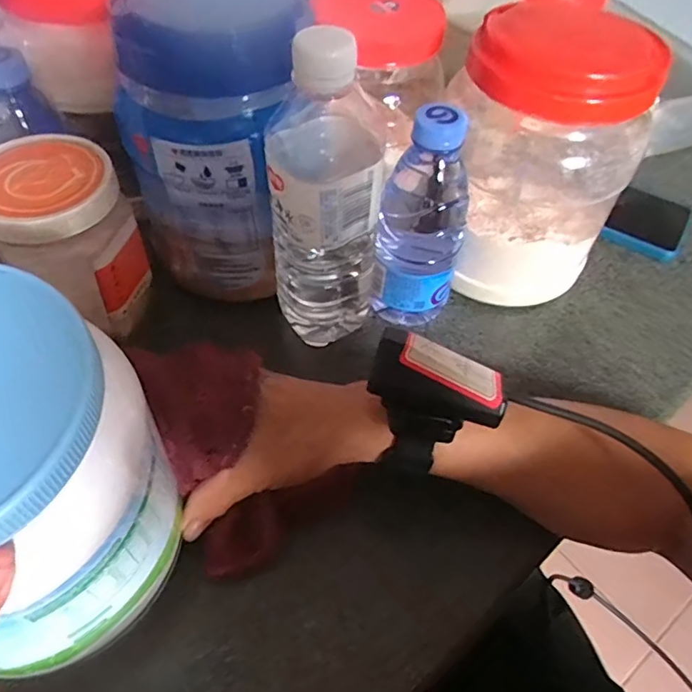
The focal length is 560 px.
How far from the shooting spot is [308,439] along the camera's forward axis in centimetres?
30.3

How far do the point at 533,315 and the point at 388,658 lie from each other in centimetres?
27.1

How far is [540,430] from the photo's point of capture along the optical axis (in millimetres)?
313

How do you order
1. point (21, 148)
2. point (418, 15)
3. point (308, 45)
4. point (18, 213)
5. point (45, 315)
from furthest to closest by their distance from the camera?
point (418, 15) > point (21, 148) > point (18, 213) > point (308, 45) > point (45, 315)

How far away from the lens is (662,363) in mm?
425

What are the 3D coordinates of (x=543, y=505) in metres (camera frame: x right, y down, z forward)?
(0.115, 0.093, 0.330)

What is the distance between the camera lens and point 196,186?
34.6 centimetres

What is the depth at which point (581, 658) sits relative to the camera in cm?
49.8

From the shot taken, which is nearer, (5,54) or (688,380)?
(5,54)

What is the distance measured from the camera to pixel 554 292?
0.44 metres

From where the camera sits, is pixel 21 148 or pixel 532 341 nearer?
pixel 21 148

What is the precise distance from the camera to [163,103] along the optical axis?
33.3 cm

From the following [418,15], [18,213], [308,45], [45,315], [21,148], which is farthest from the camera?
[418,15]

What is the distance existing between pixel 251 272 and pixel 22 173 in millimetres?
157

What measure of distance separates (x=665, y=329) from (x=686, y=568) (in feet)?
0.63

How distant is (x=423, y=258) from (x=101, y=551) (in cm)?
27.1

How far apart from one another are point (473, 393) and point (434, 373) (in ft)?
0.07

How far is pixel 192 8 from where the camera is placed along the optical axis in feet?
1.04

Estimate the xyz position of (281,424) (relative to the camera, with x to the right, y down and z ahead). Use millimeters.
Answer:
(-35, 43, 303)

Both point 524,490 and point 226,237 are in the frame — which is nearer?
point 524,490

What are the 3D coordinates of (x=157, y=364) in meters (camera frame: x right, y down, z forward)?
(-0.103, 0.010, 0.303)

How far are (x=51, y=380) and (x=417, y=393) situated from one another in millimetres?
167

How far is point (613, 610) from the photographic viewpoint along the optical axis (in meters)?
0.55
